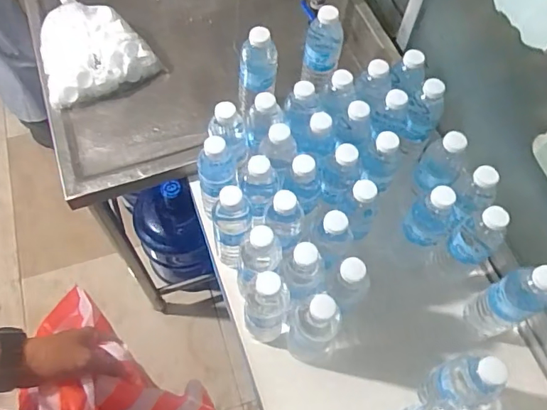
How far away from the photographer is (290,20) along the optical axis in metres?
1.12

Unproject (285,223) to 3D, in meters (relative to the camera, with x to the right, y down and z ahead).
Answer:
(0.018, 0.028, 0.768)

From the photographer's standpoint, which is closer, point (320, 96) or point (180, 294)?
point (320, 96)

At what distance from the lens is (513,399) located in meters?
0.78

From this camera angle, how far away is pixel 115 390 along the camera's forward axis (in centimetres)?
63.4

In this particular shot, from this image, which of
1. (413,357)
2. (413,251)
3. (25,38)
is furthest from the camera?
(25,38)

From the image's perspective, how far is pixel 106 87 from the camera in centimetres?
93.1

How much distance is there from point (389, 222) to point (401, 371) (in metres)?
0.25

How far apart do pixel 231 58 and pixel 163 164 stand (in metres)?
0.27

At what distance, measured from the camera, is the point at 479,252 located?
0.74 m

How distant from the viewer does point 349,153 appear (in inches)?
27.97

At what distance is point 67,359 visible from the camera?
58.4cm

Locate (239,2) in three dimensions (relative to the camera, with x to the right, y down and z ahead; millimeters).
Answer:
(-77, -464, 1123)

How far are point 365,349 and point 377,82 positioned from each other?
44.2 centimetres

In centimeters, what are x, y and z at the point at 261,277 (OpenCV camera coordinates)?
(-1.5, 9.0, 62.4)

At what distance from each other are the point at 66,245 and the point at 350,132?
1.56 m

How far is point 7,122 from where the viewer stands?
6.239 ft

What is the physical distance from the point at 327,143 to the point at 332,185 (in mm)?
78

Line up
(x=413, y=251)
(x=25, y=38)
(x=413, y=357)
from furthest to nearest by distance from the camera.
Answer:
(x=25, y=38) > (x=413, y=251) > (x=413, y=357)

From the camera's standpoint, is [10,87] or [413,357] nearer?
[413,357]

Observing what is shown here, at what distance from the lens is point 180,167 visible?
34.66 inches

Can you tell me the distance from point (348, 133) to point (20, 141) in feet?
5.13

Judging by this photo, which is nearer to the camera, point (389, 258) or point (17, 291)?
point (389, 258)
